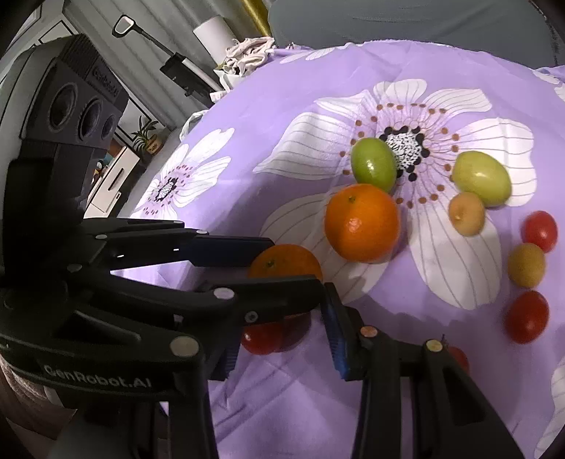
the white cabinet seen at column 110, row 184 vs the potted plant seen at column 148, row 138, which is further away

the potted plant

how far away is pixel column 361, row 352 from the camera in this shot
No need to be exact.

approx. 7 cm

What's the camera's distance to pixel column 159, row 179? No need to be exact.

approx. 37 cm

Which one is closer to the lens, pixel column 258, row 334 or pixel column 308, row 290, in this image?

pixel column 308, row 290

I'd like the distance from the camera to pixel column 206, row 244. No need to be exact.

approx. 14 cm

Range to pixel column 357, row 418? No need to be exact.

approx. 9 cm

